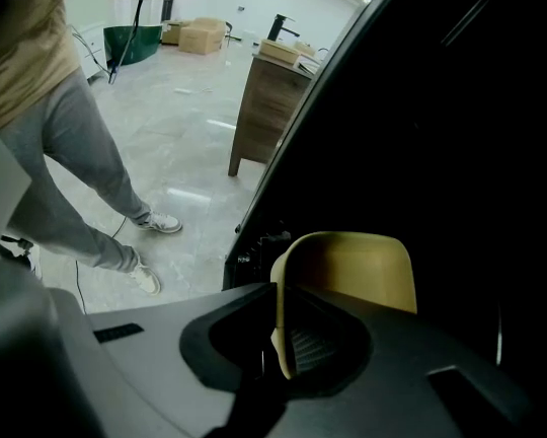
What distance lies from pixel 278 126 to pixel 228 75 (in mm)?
1903

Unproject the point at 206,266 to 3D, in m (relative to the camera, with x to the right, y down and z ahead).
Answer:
(-0.376, 0.266, 0.806)

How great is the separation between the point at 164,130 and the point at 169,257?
1.009m

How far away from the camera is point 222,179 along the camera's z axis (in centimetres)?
101.8

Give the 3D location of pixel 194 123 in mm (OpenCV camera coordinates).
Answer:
(-702, -822, 1107)

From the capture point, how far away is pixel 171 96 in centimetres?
113.1

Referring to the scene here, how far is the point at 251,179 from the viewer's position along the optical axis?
1.096m

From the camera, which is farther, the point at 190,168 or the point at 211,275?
the point at 190,168

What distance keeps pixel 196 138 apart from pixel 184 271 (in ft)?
3.228

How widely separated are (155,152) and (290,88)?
1.022 meters

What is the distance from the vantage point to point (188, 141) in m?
1.028

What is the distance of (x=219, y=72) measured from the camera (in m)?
1.548

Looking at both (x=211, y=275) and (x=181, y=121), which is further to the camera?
(x=181, y=121)

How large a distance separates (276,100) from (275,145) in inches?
10.74

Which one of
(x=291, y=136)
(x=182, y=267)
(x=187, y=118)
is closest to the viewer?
(x=291, y=136)

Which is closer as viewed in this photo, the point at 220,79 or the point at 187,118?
the point at 187,118

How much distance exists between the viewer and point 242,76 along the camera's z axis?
1.675 m

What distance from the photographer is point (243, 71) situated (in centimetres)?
175.2

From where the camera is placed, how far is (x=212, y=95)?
130.9 centimetres

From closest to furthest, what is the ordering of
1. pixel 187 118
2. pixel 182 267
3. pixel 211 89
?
1. pixel 182 267
2. pixel 187 118
3. pixel 211 89

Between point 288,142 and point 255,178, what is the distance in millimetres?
1025

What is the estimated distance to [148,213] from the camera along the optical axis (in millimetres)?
638

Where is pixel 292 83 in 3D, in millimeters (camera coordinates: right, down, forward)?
(70, -553, 482)
